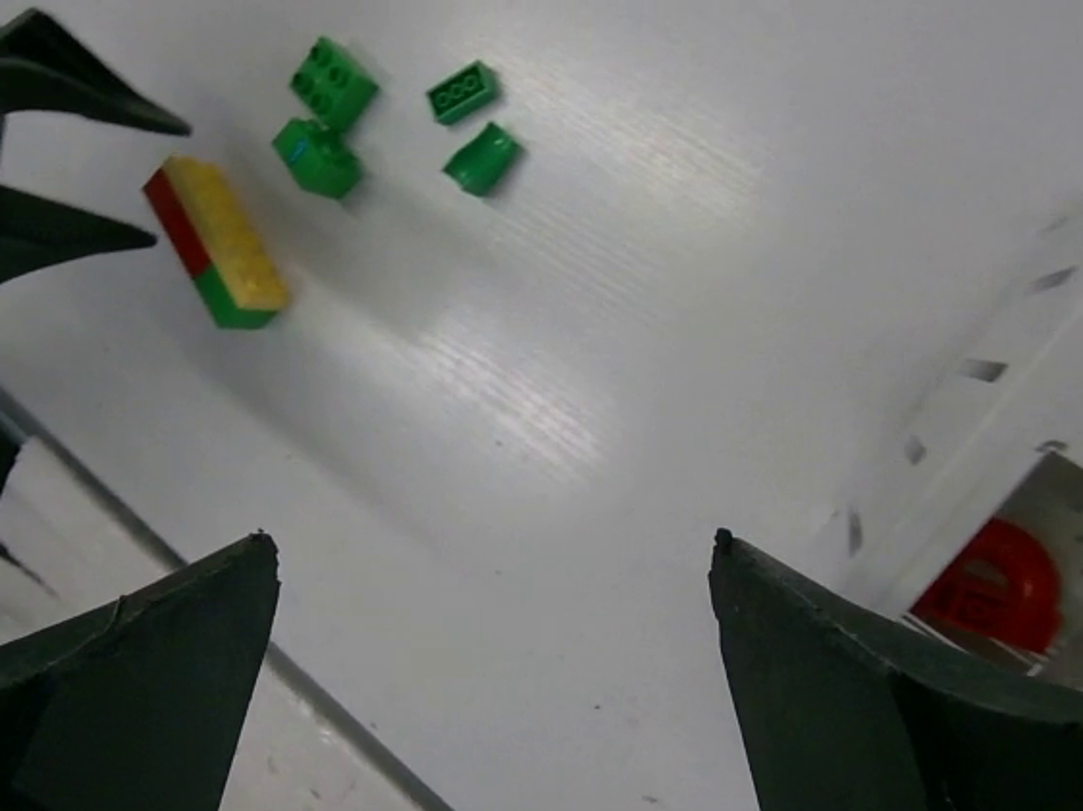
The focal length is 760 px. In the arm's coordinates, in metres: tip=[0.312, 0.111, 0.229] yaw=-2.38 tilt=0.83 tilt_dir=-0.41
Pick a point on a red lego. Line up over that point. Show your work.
Red lego: at (180, 218)
Where the gripper would land: (699, 444)
Error right in the image ≈ -0.281 m
Error up in the image ≈ 0.117 m
Image right, in the arm's axes = (cos(yaw), sin(yaw)) = (cos(-2.38), sin(-2.38)) = (-0.724, -0.690)
Image up, in the arm's axes = (-sin(yaw), cos(yaw)) = (0.690, -0.724)
Move = error right · image right + error up · image up = -0.281 · (-0.724, -0.690) + 0.117 · (0.690, -0.724) = (0.284, 0.109) m
Goal = tip + move = (0.312, 0.111) + (0.284, 0.109) = (0.596, 0.220) m
Length of the move = √(0.284² + 0.109²) = 0.304 m
Lined up already (within 0.02 m)? 0.304 ≥ 0.02, so no
